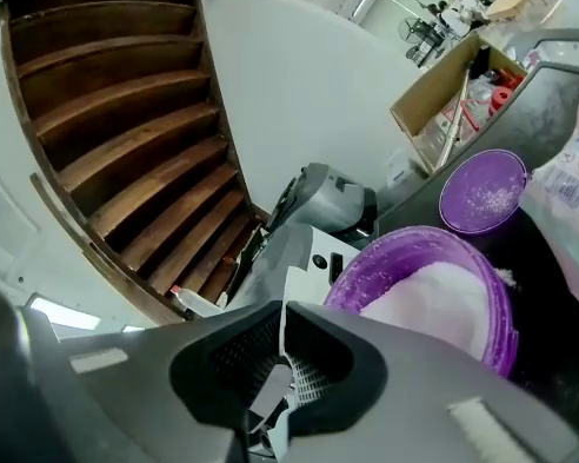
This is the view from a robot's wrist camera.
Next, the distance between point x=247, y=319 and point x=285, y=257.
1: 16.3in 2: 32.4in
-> 1
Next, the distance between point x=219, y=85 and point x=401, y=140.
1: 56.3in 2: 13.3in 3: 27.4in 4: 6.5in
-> 1
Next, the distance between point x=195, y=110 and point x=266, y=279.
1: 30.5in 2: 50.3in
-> 2
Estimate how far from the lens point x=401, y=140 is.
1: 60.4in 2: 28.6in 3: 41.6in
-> 3
